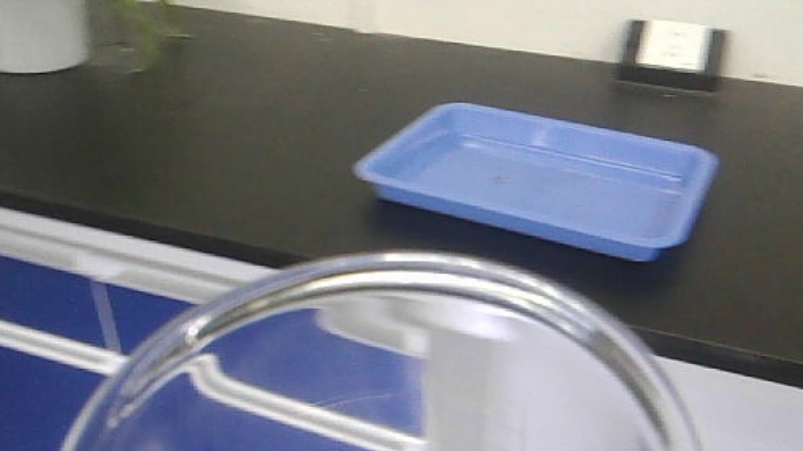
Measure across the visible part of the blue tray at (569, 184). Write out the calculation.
True size ~ 33.9 cm
Endpoints: (379, 146), (698, 210)
Size in the image = sqrt((698 - 379)**2 + (210 - 146)**2) = 325 px
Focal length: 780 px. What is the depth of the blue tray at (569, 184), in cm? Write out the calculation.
Depth = focal length * true size / size in the image = 780 * 33.9 / 325 = 81.4 cm
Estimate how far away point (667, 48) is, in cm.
117.5
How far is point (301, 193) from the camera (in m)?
0.84
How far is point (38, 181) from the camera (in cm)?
84.5
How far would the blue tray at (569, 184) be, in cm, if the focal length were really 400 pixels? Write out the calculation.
Depth = focal length * true size / size in the image = 400 * 33.9 / 325 = 41.7 cm
